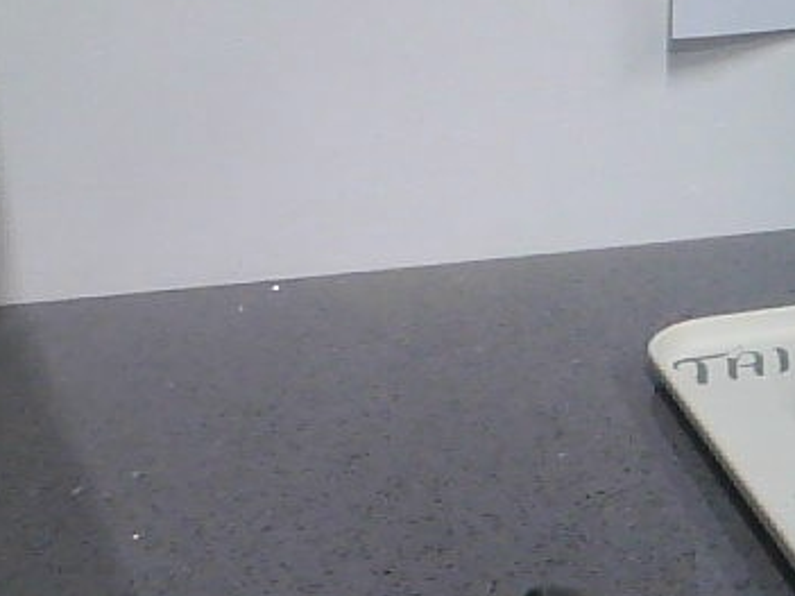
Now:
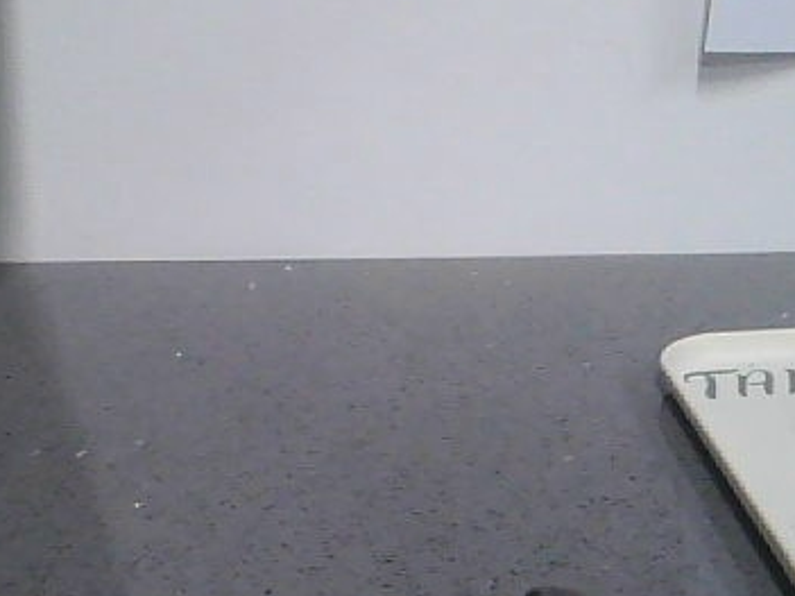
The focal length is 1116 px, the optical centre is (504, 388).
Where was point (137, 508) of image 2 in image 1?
[135, 540]
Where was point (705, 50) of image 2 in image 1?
[672, 38]
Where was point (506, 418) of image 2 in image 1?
[498, 420]
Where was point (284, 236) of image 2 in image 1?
[269, 257]
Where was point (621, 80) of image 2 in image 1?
[591, 74]
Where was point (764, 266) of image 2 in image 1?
[749, 247]
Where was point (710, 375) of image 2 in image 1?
[699, 360]
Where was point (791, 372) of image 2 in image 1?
[780, 351]
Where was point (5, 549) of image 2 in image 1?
[6, 591]
